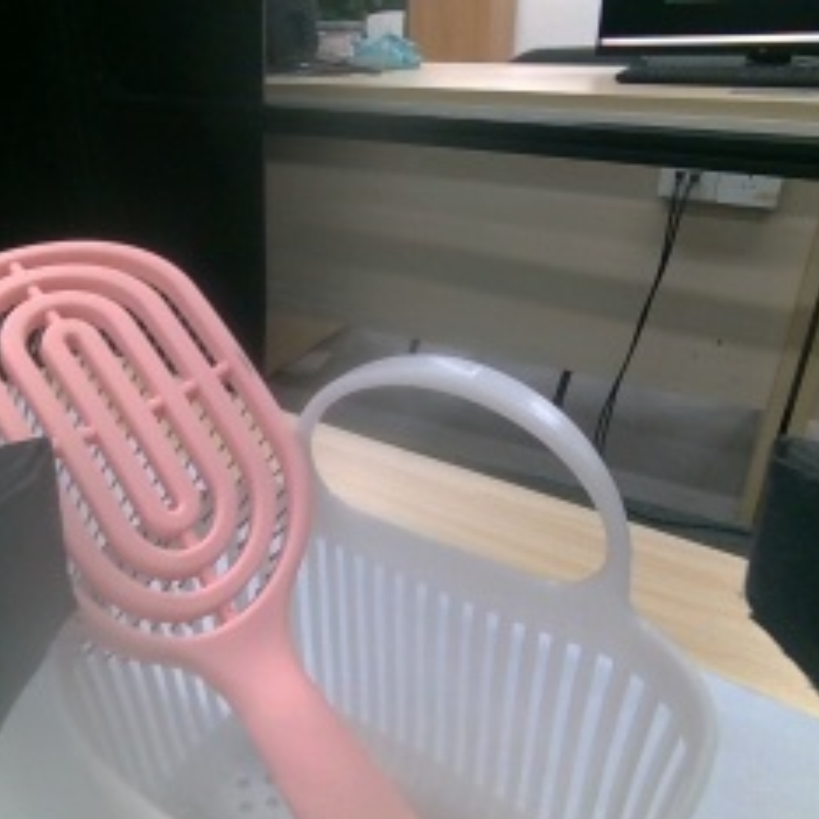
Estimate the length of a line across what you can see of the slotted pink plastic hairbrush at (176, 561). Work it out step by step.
True span ≈ 6.4 cm
Opposite edges: (85, 625), (306, 472)
Apparent span = √((306 − 85)² + (625 − 472)²) = 269 px
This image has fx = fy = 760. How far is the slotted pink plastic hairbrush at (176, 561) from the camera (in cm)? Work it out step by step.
Distance = focal length × true span / apparent span = 760 × 6.4 / 269 = 18.1 cm
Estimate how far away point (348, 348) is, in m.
1.995
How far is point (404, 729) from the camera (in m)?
0.223
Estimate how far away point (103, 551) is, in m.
0.170
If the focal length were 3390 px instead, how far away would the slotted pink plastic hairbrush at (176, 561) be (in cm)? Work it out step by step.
Distance = focal length × true span / apparent span = 3390 × 6.4 / 269 = 80.7 cm
